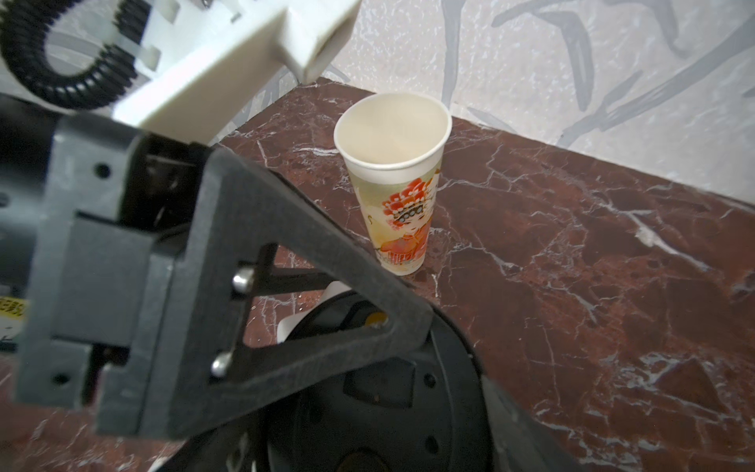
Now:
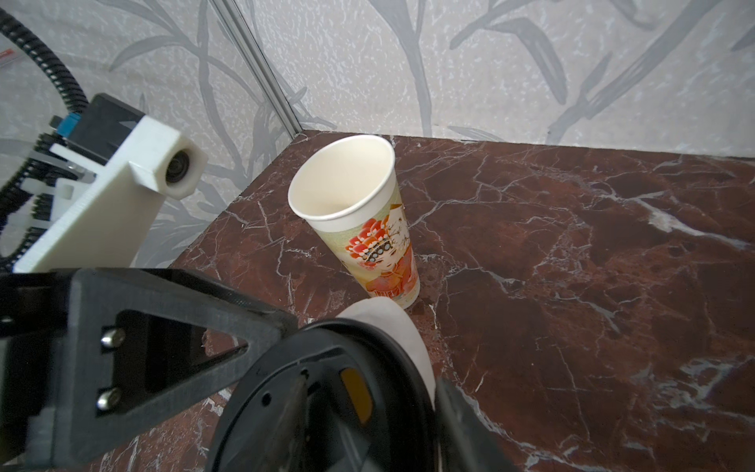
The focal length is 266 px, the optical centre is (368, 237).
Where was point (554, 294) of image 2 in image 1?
[547, 283]
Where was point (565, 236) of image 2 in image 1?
[563, 234]
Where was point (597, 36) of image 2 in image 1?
[634, 51]
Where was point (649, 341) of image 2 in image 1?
[619, 333]
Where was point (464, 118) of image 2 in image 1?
[485, 103]
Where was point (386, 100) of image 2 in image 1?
[410, 63]
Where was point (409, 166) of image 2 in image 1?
hidden
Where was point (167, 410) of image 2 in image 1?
moved
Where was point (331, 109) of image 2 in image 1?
[348, 59]
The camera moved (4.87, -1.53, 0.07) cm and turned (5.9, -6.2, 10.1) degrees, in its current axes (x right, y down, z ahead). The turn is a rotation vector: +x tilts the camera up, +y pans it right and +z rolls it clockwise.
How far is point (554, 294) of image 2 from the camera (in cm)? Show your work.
In image 1: (547, 283)
Lens distortion: small
Corrected for the turn = (547, 283) rotated by (-5.9, 6.2, -10.1) degrees = (605, 278)
Parallax in x = 605 - 554 = 51 px
Pixels from centre = 605 - 368 = 237 px
Depth = (focal length × move right - pixels from centre × move ahead) / parallax = (266 × 4.87 - 237 × 0.07) / 51 = (1295.42 - 16.59) / 51 = 1278.83 / 51 = 25.1 cm
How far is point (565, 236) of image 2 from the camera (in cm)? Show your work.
In image 1: (563, 234)
Lens distortion: small
Corrected for the turn = (563, 234) rotated by (-5.9, 6.2, -10.1) degrees = (609, 222)
Parallax in x = 609 - 565 = 44 px
Pixels from centre = 609 - 368 = 241 px
Depth = (focal length × move right - pixels from centre × move ahead) / parallax = (266 × 4.87 - 241 × 0.07) / 44 = (1295.42 - 16.87) / 44 = 1278.55 / 44 = 29.1 cm
